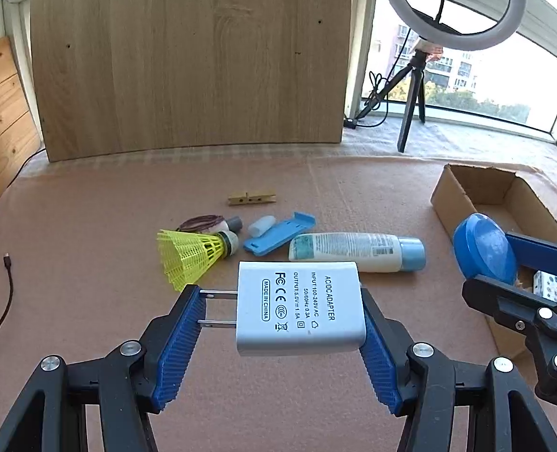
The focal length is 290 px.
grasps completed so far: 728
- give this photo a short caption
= a robot gripper holds up a white adapter over a table of small odds and ends.
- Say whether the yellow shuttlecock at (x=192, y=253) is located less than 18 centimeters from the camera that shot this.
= no
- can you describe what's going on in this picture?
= a gripper with blue fingers is holding a white power adapter above a brownish table. behind it there's a yellow shuttlecock, a pale tube with a blue cap and a few other small items, with a cardboard box off to the right. at the back there's a wooden panel and a ring light on a tripod by a window.
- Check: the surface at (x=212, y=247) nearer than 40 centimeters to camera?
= yes
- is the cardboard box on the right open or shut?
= open at the top
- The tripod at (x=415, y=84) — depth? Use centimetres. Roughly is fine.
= 45
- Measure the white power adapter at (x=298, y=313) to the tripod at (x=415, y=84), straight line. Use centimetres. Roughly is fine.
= 52
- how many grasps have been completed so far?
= 728 grasps
